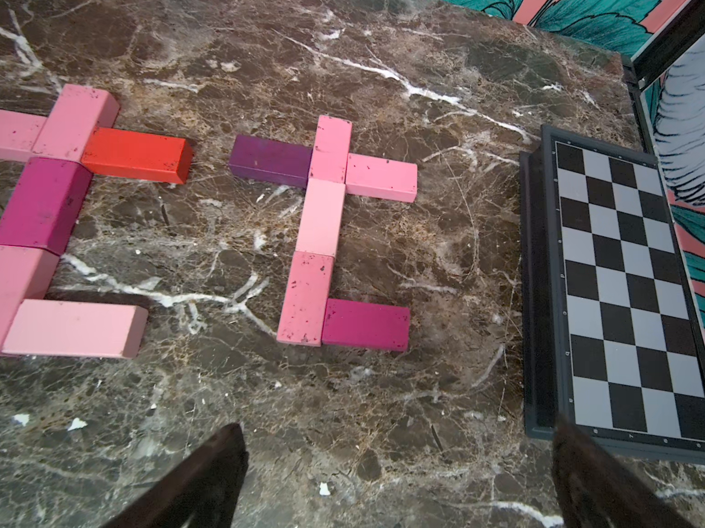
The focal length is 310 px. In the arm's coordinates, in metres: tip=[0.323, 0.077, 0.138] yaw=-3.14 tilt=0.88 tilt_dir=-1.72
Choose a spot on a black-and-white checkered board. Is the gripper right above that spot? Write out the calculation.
Black-and-white checkered board: pixel (638, 396)
Spot straight below the gripper: (364, 418)
Error right in the picture ≈ 0.191 m
Error up in the picture ≈ 0.015 m
Picture right, in the arm's axes = (cos(yaw), sin(yaw)) = (cos(-3.14), sin(-3.14)) = (-1.000, -0.002)
Picture up, in the arm's axes = (-sin(yaw), cos(yaw)) = (0.002, -1.000)
Move = error right × picture right + error up × picture up = 0.191 × (-1.000, -0.002) + 0.015 × (0.002, -1.000) = (-0.191, -0.015) m
New position = tip + move = (0.323, 0.077) + (-0.191, -0.015) = (0.132, 0.062) m
Distance to move = √((-0.191)² + (-0.015)²) = 0.192 m
Lined up (within 0.02 m)? 0.192 ≥ 0.02, so no
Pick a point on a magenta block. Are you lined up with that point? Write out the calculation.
Magenta block: pixel (359, 325)
Spot straight below the gripper: (364, 418)
Error right in the picture ≈ -0.008 m
Error up in the picture ≈ 0.056 m
Picture right, in the arm's axes = (cos(yaw), sin(yaw)) = (cos(-3.14), sin(-3.14)) = (-1.000, -0.002)
Picture up, in the arm's axes = (-sin(yaw), cos(yaw)) = (0.002, -1.000)
Move = error right × picture right + error up × picture up = -0.008 × (-1.000, -0.002) + 0.056 × (0.002, -1.000) = (0.008, -0.056) m
New position = tip + move = (0.323, 0.077) + (0.008, -0.056) = (0.331, 0.021) m
Distance to move = √(0.008² + (-0.056)²) = 0.057 m
Lined up (within 0.02 m)? 0.057 ≥ 0.02, so no
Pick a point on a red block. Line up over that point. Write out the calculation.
Red block: pixel (126, 154)
Spot straight below the gripper: (364, 418)
Error right in the picture ≈ -0.183 m
Error up in the picture ≈ 0.159 m
Picture right, in the arm's axes = (cos(yaw), sin(yaw)) = (cos(-3.14), sin(-3.14)) = (-1.000, -0.002)
Picture up, in the arm's axes = (-sin(yaw), cos(yaw)) = (0.002, -1.000)
Move = error right × picture right + error up × picture up = -0.183 × (-1.000, -0.002) + 0.159 × (0.002, -1.000) = (0.183, -0.159) m
New position = tip + move = (0.323, 0.077) + (0.183, -0.159) = (0.506, -0.082) m
Distance to move = √(0.183² + (-0.159)²) = 0.242 m
Lined up already (within 0.02 m)? 0.242 ≥ 0.02, so no
